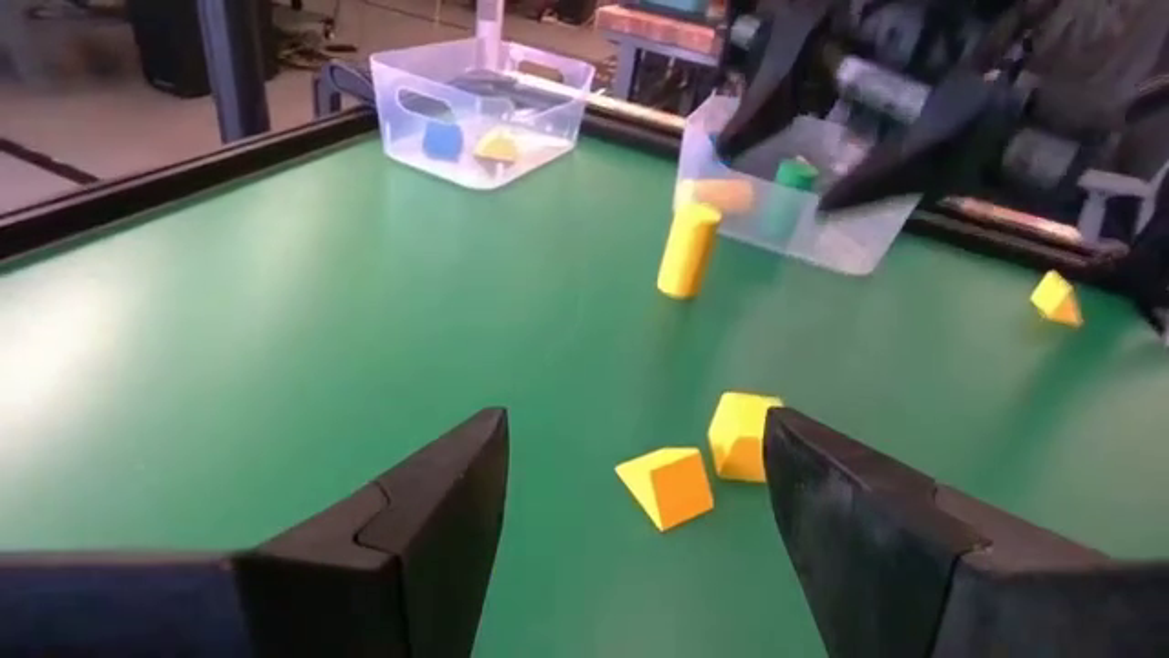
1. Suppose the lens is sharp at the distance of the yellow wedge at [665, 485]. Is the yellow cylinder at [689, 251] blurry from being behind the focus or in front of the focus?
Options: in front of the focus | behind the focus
behind the focus
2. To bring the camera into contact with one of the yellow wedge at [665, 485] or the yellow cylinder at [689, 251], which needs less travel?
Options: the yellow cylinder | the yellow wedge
the yellow wedge
